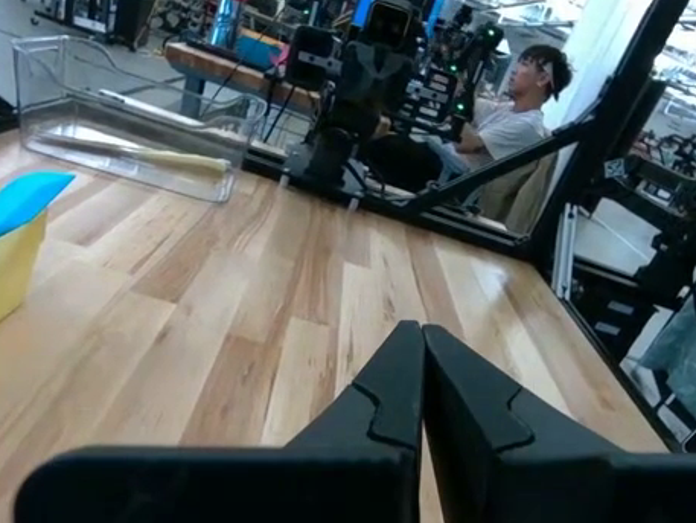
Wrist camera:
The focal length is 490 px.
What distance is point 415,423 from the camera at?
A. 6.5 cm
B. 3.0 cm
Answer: A
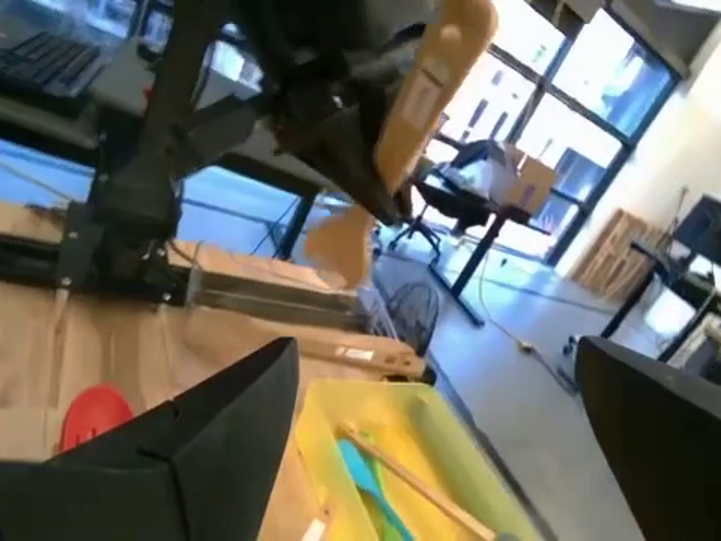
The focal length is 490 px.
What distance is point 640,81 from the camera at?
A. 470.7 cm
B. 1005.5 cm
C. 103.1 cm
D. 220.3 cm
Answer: A
